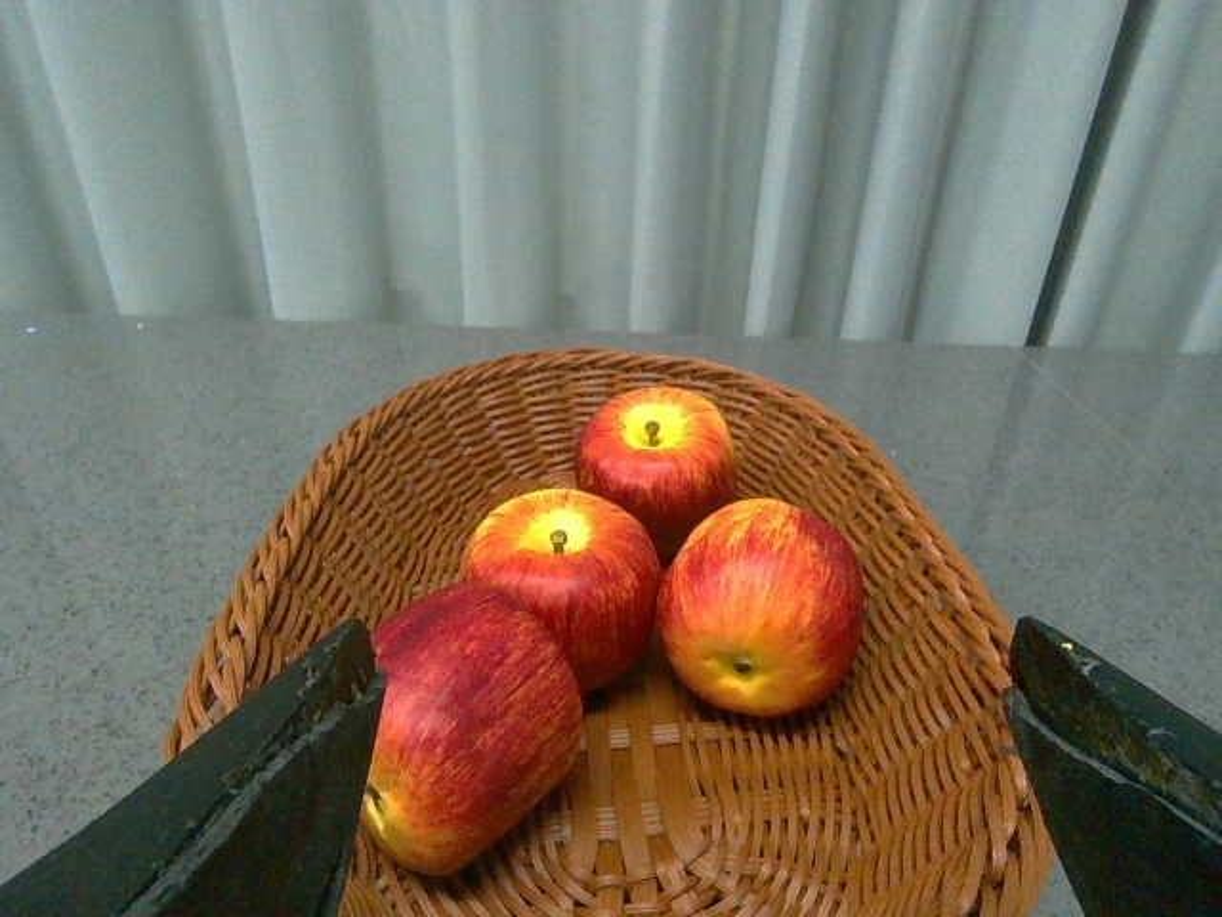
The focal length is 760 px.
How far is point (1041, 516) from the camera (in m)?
0.407
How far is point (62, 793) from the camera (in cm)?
24.8
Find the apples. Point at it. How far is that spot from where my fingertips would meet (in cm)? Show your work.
Where the fingertips would meet: pixel (677, 630), depth ≈ 10.2 cm
Apples: pixel (631, 575), depth ≈ 25.0 cm
Forward = object depth − fingertip depth = 25.0 − 10.2 = 14.8 cm
Right of the fingertips ≈ -0.2 cm
Down from the fingertips ≈ 1.3 cm
Distance = √(forward² + right² + down²) = √(14.8² + (-0.2)² + 1.3²) = 14.9 cm
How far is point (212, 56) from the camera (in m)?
0.567
